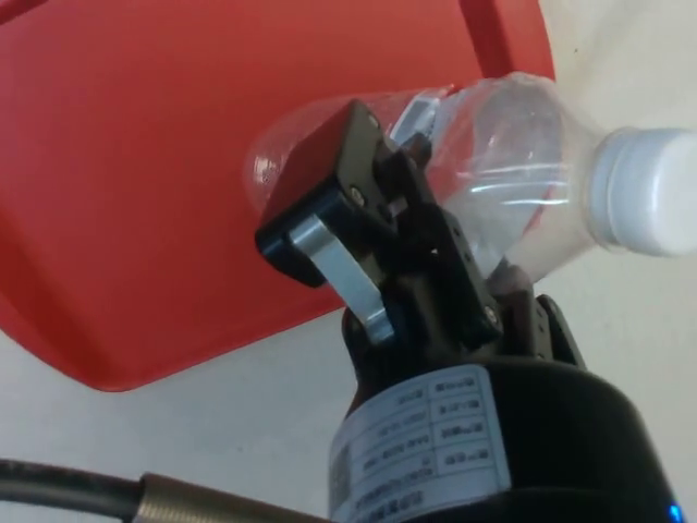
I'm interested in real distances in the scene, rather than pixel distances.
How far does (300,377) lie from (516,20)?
29.0 centimetres

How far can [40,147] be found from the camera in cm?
41.6

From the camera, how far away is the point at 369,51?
394mm

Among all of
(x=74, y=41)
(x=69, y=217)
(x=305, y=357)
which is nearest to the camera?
(x=74, y=41)

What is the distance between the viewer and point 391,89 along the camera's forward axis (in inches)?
15.92

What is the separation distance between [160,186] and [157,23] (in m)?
0.099

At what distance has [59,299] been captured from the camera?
460 millimetres

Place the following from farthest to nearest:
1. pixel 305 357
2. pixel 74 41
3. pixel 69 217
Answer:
pixel 305 357 → pixel 69 217 → pixel 74 41

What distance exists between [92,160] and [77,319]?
118 millimetres

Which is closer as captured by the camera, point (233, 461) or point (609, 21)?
point (609, 21)

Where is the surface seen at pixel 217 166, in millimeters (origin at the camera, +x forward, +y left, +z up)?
(423, 85, 68)

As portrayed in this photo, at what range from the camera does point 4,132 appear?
0.411 metres

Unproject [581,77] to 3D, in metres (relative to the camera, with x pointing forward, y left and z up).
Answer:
(0.406, -0.140, 0.119)

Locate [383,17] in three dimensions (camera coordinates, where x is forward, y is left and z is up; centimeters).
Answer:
(38.6, -1.9, 14.8)

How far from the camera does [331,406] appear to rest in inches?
20.49

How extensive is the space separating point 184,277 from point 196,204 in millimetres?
56

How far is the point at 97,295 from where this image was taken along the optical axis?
46.5 centimetres

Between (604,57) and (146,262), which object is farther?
(146,262)

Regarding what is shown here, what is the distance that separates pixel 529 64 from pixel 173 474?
0.411 m

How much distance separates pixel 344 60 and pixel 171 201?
0.471ft

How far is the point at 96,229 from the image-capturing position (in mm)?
442

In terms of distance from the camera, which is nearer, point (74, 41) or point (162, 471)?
point (74, 41)

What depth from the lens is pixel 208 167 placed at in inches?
16.66
